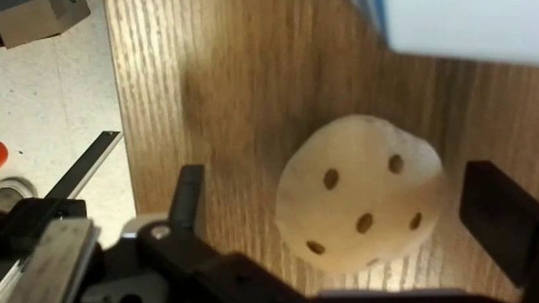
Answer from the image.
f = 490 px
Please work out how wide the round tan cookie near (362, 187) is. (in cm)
approx. 5.6 cm
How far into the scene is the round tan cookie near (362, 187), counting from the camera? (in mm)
approx. 163 mm
